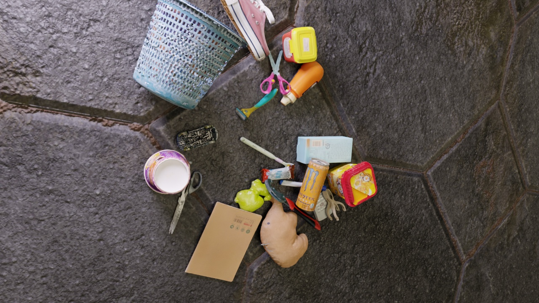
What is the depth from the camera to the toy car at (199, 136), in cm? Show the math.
Opposite edges: (176, 143), (217, 132)
Physical span parallel to the image plane ≈ 10.7 cm
Span in the image = √((217 - 176)² + (143 - 132)²) = 42 px
Focal length ≈ 390 px
Depth = focal length · physical span / span in the image = 390 · 10.7 / 42 = 99.4 cm
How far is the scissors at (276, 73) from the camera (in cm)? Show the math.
Opposite edges: (282, 51), (282, 94)
Physical span parallel to the image plane ≈ 11.9 cm
Span in the image = 94 - 51 = 43 px
Depth = focal length · physical span / span in the image = 390 · 11.9 / 43 = 107.9 cm
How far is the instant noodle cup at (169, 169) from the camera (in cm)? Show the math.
Opposite edges: (143, 172), (190, 172)
Physical span parallel to the image plane ≈ 11.2 cm
Span in the image = 190 - 143 = 47 px
Depth = focal length · physical span / span in the image = 390 · 11.2 / 47 = 92.9 cm
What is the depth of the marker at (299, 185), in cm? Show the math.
Opposite edges: (279, 182), (326, 188)
Physical span parallel to the image plane ≈ 14.1 cm
Span in the image = √((326 - 279)² + (188 - 182)²) = 47 px
Depth = focal length · physical span / span in the image = 390 · 14.1 / 47 = 117.0 cm
